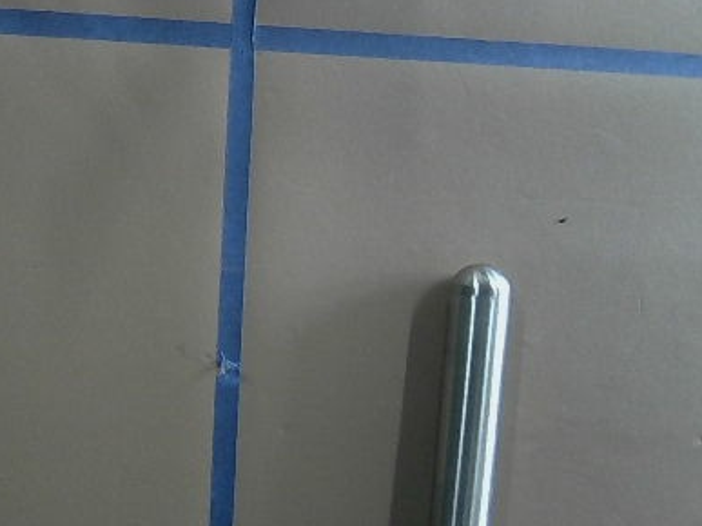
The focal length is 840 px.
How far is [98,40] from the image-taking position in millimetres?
322

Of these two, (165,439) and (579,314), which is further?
(579,314)

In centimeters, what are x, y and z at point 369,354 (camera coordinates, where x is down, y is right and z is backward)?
(3.8, 0.7, -34.9)

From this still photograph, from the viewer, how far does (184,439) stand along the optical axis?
0.339m

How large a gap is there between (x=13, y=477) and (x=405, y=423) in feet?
0.528

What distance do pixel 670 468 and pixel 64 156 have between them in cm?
28.6

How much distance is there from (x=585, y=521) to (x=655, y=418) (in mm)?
54

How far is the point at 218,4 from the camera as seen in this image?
0.329 metres

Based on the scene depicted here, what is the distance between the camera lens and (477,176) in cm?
35.2

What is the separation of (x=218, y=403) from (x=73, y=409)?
0.058 metres

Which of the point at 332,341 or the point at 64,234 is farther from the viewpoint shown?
the point at 332,341

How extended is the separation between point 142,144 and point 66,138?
0.097 feet

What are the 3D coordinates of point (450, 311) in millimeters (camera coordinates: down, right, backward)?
(20, 40, -351)

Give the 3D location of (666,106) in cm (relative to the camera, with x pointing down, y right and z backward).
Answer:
(-6.5, 13.0, -36.4)

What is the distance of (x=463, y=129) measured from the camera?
13.76 inches

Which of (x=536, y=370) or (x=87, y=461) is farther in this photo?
(x=536, y=370)

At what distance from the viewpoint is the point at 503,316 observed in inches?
13.77

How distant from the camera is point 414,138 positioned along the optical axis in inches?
13.63

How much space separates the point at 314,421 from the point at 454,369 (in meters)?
0.061

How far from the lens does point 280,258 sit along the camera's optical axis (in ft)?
1.116

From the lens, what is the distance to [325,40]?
0.337m
